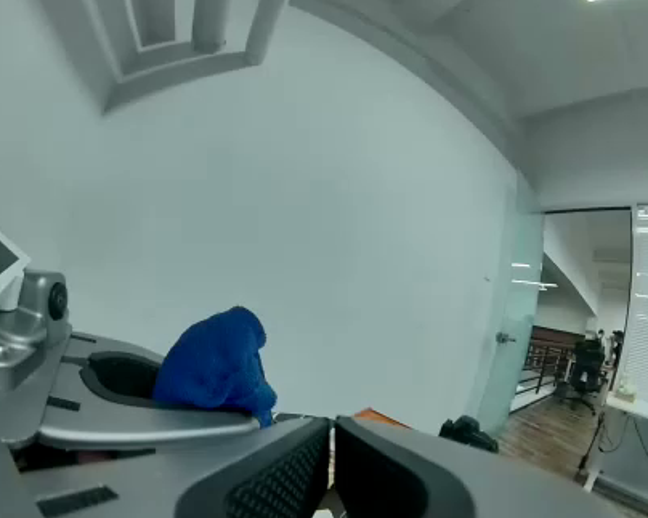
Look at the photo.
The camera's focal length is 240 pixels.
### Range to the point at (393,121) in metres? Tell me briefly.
1.249 m, roughly.

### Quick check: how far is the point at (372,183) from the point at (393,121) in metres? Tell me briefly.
Around 0.437 m, point to point.

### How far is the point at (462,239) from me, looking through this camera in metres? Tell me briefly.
Roughly 1.451 m from the viewpoint.

